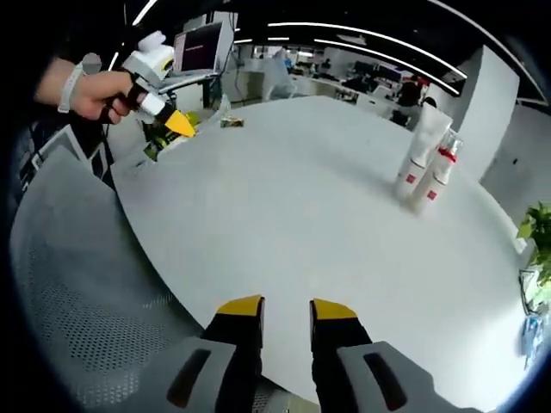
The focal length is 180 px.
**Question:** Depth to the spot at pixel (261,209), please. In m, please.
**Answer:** Depth: 0.235 metres.

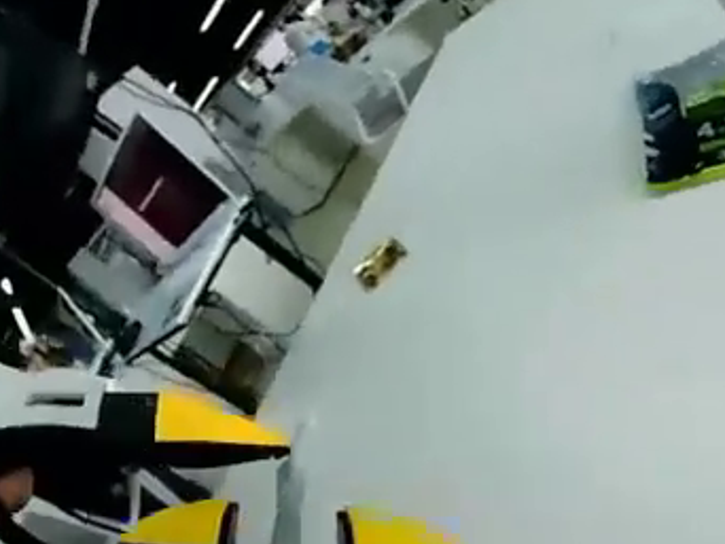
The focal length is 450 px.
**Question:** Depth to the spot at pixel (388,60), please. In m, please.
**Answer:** Depth: 2.359 metres.

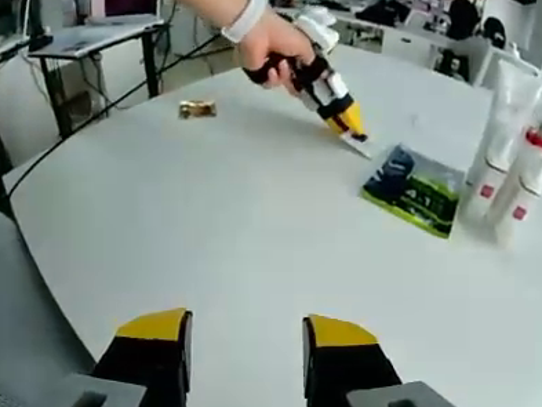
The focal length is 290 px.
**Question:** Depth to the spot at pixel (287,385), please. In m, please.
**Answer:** Depth: 0.169 metres.

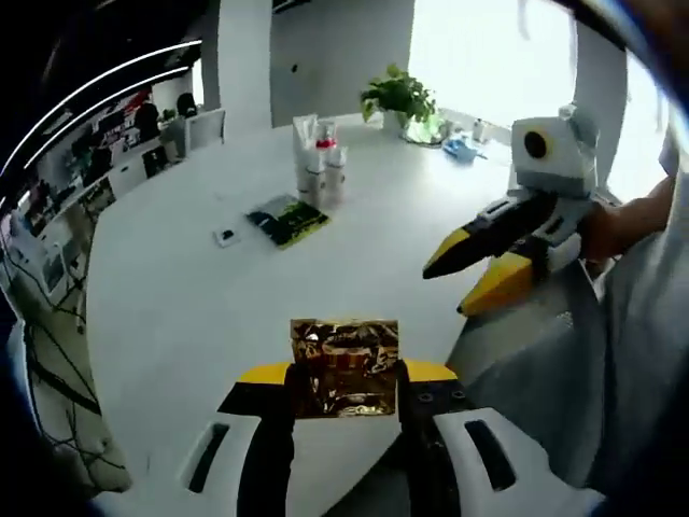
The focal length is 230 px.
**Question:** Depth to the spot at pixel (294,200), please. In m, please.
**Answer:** Depth: 0.466 metres.

